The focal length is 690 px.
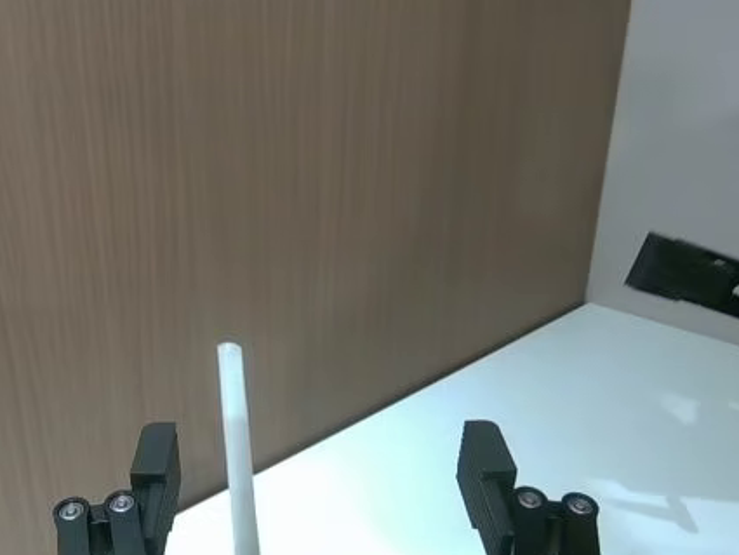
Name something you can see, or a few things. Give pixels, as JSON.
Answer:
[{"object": "straw", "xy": [240, 475]}]

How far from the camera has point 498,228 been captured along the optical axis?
0.669 meters

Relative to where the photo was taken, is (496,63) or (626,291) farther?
(626,291)

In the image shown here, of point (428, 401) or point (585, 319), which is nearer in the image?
point (428, 401)

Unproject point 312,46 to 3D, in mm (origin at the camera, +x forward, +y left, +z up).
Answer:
(440, 37, 147)

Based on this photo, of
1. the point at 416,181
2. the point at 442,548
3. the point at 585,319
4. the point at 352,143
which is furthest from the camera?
the point at 585,319

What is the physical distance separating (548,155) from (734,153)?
0.178 meters

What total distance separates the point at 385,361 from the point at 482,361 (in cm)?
14.1

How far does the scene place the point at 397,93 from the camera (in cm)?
51.1

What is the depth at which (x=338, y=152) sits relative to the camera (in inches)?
19.05

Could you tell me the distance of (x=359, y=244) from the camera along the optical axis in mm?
527

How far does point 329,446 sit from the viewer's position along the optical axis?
538 millimetres

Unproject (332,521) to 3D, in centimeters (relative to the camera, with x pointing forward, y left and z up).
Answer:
(45.7, 2.5, -16.5)

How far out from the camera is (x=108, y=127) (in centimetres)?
35.1

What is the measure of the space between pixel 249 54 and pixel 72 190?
0.442 feet

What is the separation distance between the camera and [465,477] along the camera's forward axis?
0.175 m

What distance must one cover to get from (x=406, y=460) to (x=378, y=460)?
0.022 metres

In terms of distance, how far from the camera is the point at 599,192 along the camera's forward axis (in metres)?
0.804
